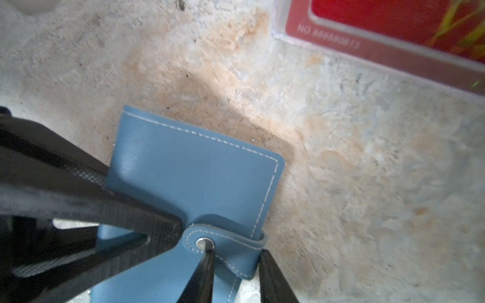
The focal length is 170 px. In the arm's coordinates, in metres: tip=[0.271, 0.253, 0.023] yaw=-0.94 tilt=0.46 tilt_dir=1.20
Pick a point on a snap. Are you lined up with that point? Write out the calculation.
Snap: at (202, 244)
Spot straight below the gripper: (231, 261)
Error right in the picture ≈ -0.012 m
Error up in the picture ≈ 0.014 m
Picture right, in the arm's axes = (cos(yaw), sin(yaw)) = (cos(-0.94), sin(-0.94)) = (0.590, -0.808)
Picture up, in the arm's axes = (-sin(yaw), cos(yaw)) = (0.808, 0.590)
Move = error right × picture right + error up × picture up = -0.012 × (0.590, -0.808) + 0.014 × (0.808, 0.590) = (0.004, 0.018) m
Target = tip + move = (0.271, 0.253) + (0.004, 0.018) = (0.275, 0.271) m
Length of the move = √(0.004² + 0.018²) = 0.018 m
Lined up (within 0.02 m)? 0.018 < 0.02, so yes
